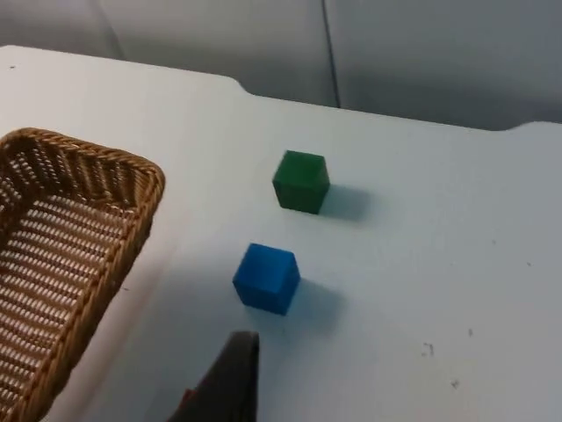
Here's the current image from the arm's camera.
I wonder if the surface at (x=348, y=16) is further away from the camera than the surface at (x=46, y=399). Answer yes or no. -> Yes
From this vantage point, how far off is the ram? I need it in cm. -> Not in view
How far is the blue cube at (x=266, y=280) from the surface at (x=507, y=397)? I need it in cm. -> 24.7 centimeters
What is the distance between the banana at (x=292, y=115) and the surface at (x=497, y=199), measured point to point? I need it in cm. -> Can't see any banana
